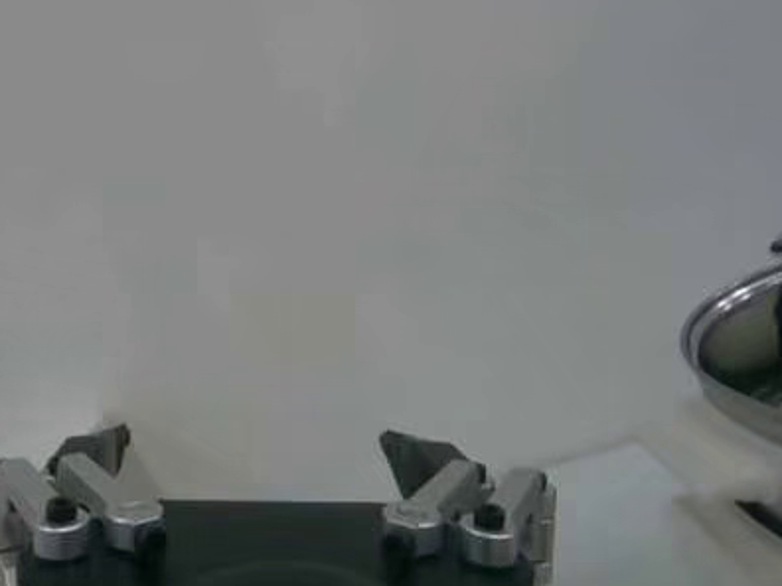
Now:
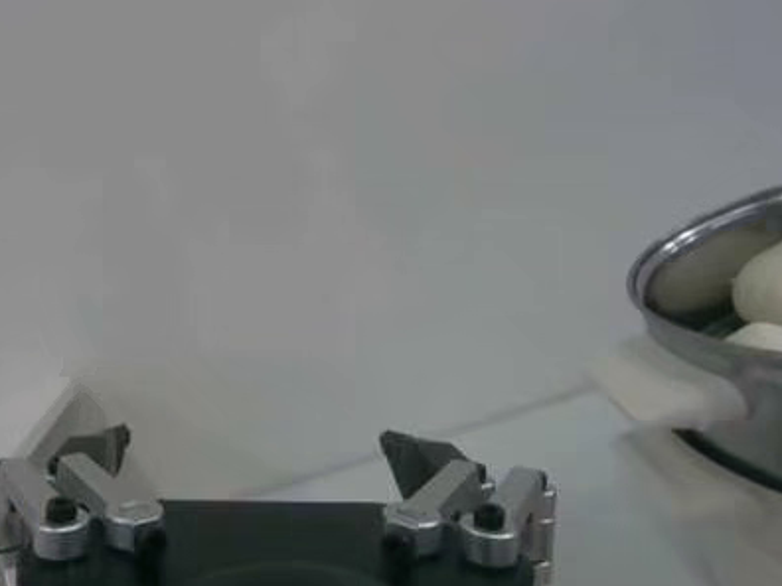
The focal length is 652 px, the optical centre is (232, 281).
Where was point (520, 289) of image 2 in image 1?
[560, 336]
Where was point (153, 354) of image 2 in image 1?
[186, 389]
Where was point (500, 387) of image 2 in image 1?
[538, 436]
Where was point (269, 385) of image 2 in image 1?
[302, 425]
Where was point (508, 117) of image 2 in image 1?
[551, 164]
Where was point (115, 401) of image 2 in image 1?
[146, 435]
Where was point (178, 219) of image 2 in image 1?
[216, 257]
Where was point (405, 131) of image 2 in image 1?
[446, 175]
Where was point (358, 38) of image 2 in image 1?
[401, 83]
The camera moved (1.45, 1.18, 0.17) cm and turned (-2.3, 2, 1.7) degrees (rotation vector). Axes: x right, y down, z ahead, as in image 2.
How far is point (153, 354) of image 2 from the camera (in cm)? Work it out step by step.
Same point in image 1: (186, 389)
Lens distortion: small
Without the rotation = (186, 389) rotated by (2.3, -2, -1.7) degrees = (166, 364)
Shift in x = 166 − 153 = 13 px
Pixels from centre = 166 − 232 = -66 px
Depth = (focal length × move right − pixels from centre × move ahead) ÷ shift = (652 × 1.45 − (-66) × 0.17) ÷ 13 = (945.4 − (-11.22)) ÷ 13 = 956.62 ÷ 13 = 73.6 cm
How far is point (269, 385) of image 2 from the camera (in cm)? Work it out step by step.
Same point in image 1: (302, 425)
Lens distortion: small
Without the rotation = (302, 425) rotated by (2.3, -2, -1.7) degrees = (282, 396)
Shift in x = 282 − 269 = 13 px
Pixels from centre = 282 − 232 = 50 px
Depth = (focal length × move right − pixels from centre × move ahead) ÷ shift = (652 × 1.45 − 50 × 0.17) ÷ 13 = (945.4 − 8.5) ÷ 13 = 936.9 ÷ 13 = 72.1 cm
